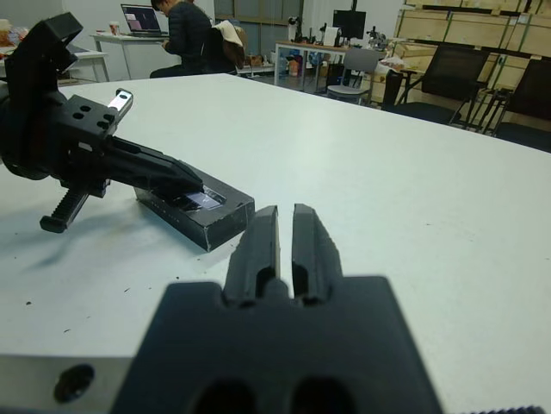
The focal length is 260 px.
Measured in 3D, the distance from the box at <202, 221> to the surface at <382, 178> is 9.3 inches.
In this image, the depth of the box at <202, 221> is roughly 7.7 inches.
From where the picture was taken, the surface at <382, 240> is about 9.1 inches away.
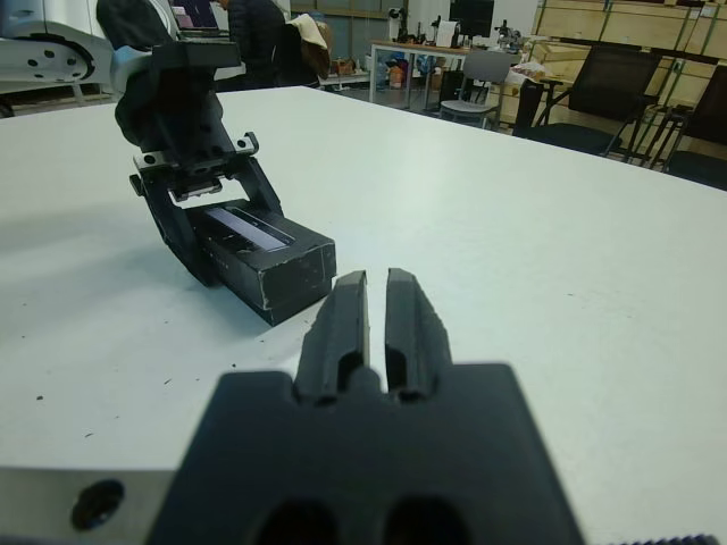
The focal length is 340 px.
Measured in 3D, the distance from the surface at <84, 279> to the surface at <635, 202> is 21.0 inches.
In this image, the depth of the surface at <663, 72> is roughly 88.4 inches.
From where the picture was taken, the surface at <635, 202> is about 15.2 inches away.
